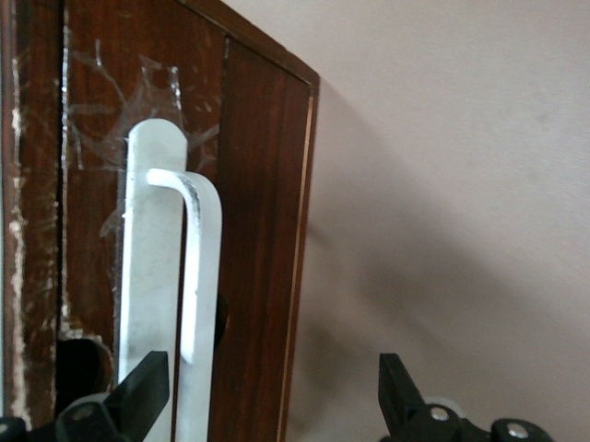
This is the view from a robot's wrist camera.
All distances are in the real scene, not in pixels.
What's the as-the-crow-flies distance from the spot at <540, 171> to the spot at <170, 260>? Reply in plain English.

It's about 23.1 cm.

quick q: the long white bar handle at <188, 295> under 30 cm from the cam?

Yes

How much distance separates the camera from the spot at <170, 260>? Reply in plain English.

It's 15.0 cm away.

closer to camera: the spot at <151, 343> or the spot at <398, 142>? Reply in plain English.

Closer: the spot at <151, 343>

